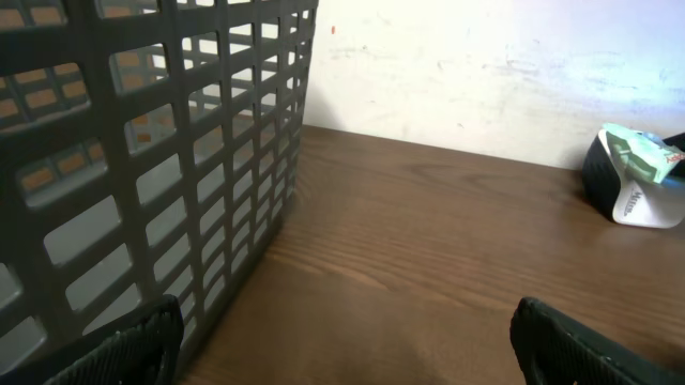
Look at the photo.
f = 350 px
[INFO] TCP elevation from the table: 16.3 centimetres
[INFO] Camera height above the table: 24.3 centimetres
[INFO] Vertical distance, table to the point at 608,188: 3.6 centimetres
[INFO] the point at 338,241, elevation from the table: 0.0 centimetres
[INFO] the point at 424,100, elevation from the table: 7.3 centimetres
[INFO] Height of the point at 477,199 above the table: 0.0 centimetres
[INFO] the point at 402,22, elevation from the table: 18.2 centimetres
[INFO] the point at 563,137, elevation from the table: 4.9 centimetres
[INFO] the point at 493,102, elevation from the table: 8.6 centimetres
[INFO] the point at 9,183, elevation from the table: 19.1 centimetres
